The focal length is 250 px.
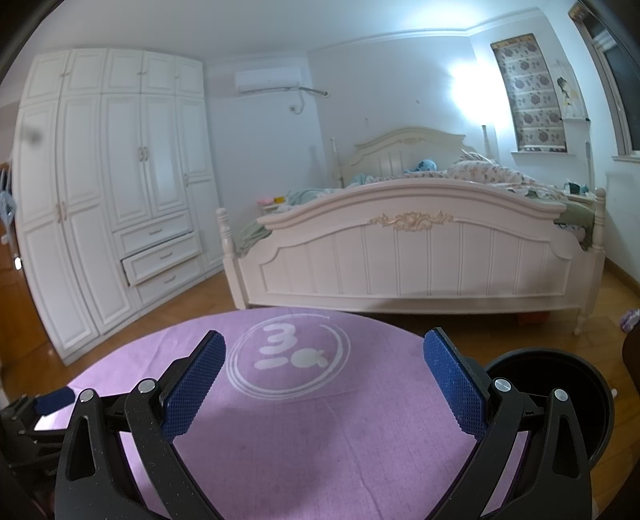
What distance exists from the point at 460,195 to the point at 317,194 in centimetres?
65.9

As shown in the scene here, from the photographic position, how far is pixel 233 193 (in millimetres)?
2665

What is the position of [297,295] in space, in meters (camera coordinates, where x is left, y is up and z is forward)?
(0.123, -0.147, 1.240)

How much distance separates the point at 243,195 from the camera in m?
2.72

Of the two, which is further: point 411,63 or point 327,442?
point 411,63

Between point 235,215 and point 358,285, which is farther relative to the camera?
point 235,215

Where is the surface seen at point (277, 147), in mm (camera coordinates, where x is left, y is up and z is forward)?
(535, 1445, 2727)

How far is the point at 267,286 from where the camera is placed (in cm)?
129.2

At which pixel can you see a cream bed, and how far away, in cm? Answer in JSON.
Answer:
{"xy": [420, 248], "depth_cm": 92.1}

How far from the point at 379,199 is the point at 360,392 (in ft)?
2.67

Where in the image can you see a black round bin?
(579, 382)

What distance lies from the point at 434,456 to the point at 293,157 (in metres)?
3.13

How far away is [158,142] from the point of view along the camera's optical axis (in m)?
1.76

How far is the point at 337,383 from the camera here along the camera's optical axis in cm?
22.4

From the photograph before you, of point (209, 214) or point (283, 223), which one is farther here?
point (209, 214)

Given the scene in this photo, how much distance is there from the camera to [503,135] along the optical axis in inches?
77.54

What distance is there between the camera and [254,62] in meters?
2.25

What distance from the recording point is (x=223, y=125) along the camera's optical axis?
2383 mm

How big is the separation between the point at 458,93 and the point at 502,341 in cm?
273.8
